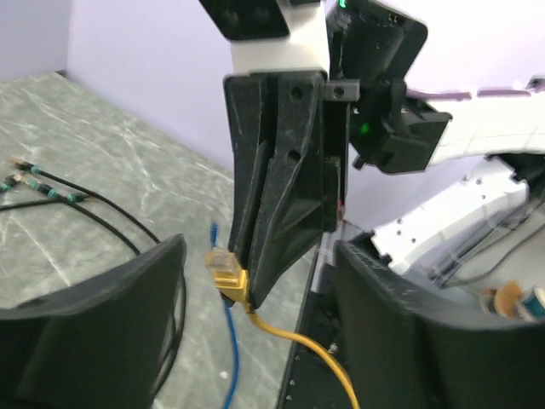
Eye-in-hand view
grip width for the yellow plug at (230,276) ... 0.6 inches
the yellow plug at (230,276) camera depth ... 6.0 inches
